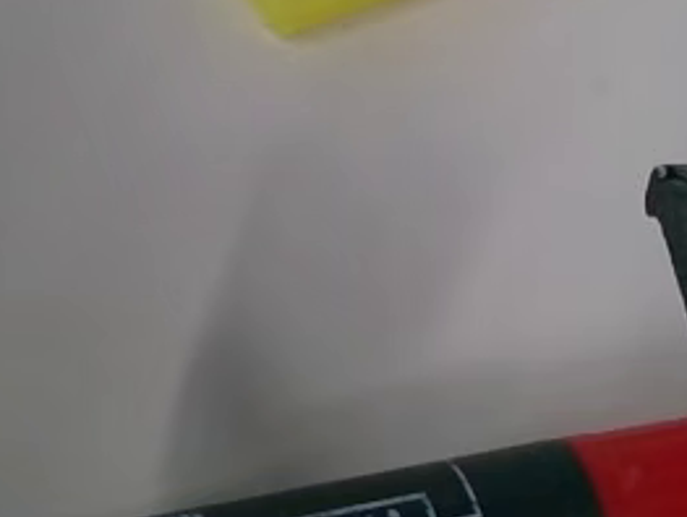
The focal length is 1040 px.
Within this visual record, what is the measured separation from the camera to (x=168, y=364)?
138mm

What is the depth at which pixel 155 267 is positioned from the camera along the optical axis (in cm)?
14.4

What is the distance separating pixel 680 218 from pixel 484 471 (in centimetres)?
4.7

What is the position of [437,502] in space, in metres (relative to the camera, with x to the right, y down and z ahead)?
(0.011, 0.029, 0.130)

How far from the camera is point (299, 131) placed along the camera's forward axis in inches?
6.19

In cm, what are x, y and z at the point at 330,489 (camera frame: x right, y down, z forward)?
(-0.2, 2.8, 13.1)

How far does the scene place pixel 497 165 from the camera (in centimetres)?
15.8

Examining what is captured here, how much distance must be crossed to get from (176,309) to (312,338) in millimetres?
19

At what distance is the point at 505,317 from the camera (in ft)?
0.485

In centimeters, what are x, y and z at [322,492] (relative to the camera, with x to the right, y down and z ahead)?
(-0.3, 2.8, 13.0)

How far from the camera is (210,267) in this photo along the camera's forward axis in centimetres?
14.6

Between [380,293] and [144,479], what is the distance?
41 millimetres

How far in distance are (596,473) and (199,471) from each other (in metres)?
0.049

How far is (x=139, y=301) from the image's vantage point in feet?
0.465

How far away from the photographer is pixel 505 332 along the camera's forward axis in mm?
147

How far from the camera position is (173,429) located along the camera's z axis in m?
0.134

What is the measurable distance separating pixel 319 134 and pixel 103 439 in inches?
2.21
